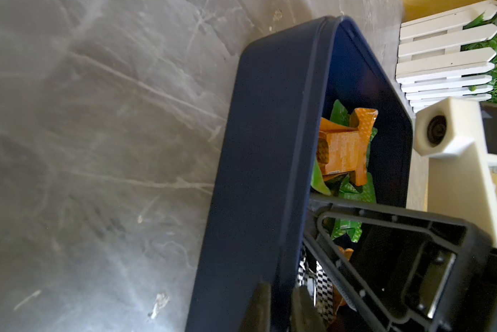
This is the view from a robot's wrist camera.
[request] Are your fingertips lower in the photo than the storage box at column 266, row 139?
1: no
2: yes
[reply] 2
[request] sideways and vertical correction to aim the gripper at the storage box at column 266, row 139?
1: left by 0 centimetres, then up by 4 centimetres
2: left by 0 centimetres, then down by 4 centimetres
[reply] 1
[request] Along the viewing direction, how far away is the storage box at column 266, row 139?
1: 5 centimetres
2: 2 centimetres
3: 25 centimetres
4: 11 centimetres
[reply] 4
